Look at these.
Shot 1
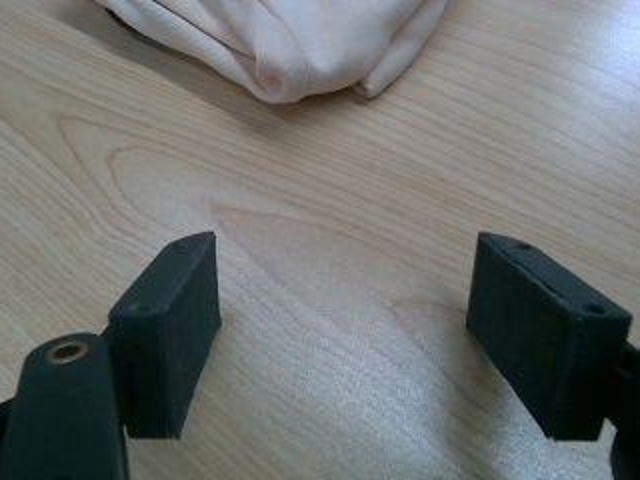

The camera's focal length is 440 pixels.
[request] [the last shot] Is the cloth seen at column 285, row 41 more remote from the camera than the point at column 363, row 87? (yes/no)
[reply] no
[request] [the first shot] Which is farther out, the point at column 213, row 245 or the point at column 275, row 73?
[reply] the point at column 275, row 73
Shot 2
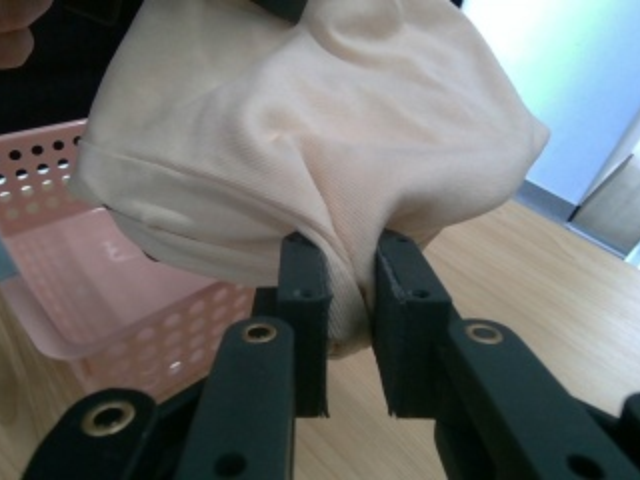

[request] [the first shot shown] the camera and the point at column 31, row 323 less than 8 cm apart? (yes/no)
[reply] no
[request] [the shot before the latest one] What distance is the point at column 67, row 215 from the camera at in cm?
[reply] 12.3 cm
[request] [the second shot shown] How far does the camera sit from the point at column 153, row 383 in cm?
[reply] 24.4 cm
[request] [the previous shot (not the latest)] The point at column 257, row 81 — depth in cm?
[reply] 13.7 cm
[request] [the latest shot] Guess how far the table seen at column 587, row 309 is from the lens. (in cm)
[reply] 38.4 cm
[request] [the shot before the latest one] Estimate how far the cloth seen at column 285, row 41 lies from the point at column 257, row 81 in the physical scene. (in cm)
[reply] 1.6 cm
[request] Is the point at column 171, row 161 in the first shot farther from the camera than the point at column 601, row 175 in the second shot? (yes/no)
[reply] no
